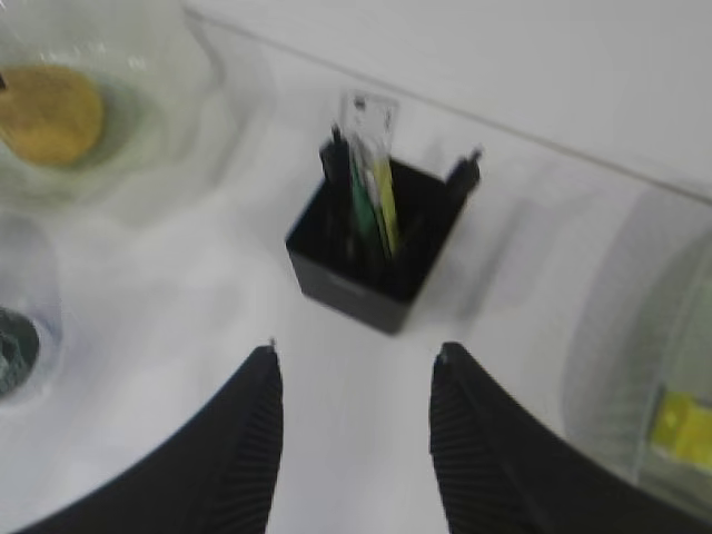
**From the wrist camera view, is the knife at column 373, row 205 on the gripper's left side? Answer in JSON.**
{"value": false}

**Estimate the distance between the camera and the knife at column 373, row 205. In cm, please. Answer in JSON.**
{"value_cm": 30.5}

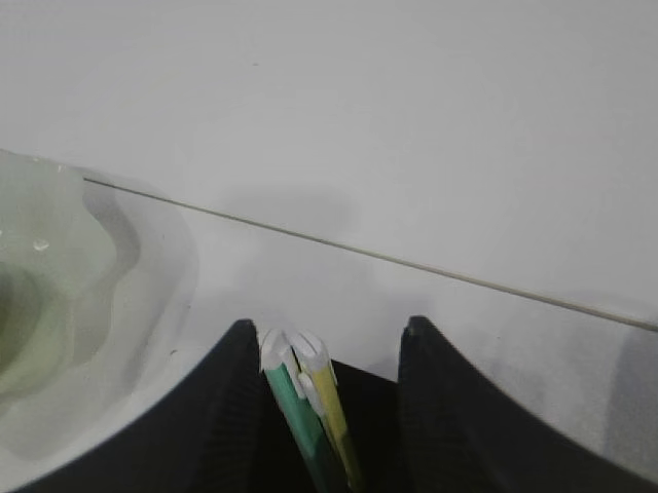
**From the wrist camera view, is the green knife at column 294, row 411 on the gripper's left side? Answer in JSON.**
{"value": true}

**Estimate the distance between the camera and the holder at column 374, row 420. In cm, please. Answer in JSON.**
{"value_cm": 21.4}

